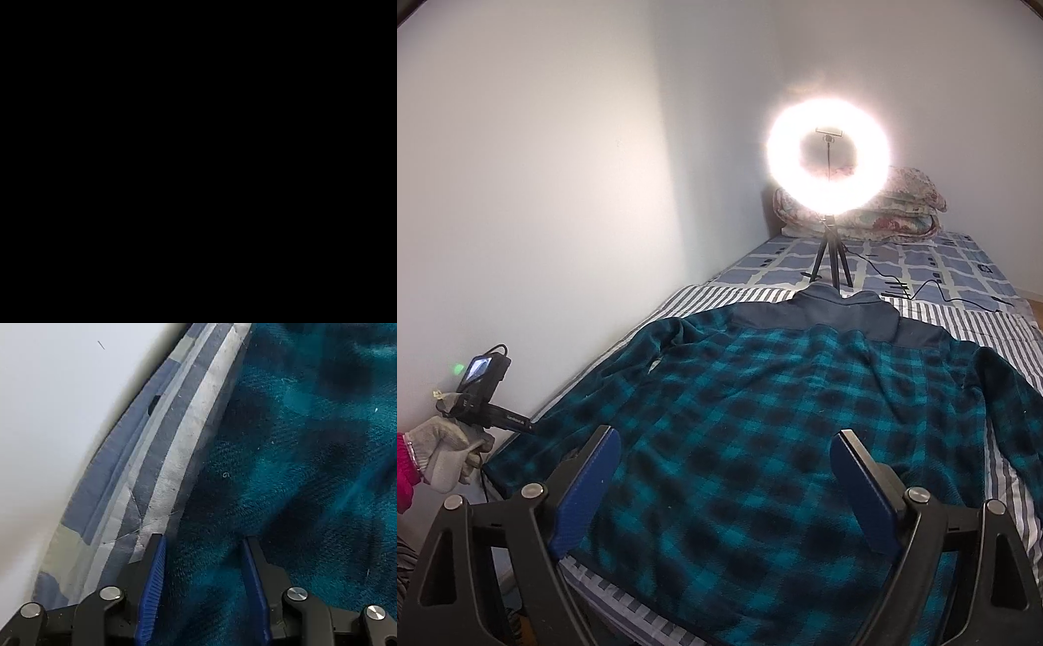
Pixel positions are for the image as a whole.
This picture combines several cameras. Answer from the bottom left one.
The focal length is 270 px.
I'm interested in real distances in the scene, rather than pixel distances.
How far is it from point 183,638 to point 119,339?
0.156 meters

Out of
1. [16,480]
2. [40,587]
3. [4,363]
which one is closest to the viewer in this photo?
[4,363]

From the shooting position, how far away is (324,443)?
12.6cm

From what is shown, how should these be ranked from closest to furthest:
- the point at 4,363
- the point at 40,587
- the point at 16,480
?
the point at 4,363 < the point at 16,480 < the point at 40,587

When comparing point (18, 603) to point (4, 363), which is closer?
point (4, 363)

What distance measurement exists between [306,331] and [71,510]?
0.622 feet

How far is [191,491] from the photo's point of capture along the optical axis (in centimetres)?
12.8

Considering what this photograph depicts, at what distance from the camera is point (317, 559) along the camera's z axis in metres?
0.115

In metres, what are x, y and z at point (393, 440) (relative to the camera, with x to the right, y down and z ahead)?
(0.113, -0.024, 0.123)

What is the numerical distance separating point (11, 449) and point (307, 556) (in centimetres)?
13.8

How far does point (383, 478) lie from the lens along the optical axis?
0.124m

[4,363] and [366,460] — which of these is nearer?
[4,363]

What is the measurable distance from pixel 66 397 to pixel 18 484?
0.150 feet

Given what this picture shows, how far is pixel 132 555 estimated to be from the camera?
119 millimetres

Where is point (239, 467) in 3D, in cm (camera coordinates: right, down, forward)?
(1.9, -0.8, 12.6)

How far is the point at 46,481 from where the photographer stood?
11.8 cm

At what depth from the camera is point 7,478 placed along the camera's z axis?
3.58 inches

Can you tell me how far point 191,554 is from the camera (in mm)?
117

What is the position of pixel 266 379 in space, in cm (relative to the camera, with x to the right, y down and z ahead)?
(4.0, -6.1, 14.6)

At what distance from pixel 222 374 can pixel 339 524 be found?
106 millimetres

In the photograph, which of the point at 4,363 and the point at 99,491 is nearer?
the point at 4,363

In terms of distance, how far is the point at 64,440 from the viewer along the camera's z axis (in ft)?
0.400

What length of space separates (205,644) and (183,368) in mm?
154
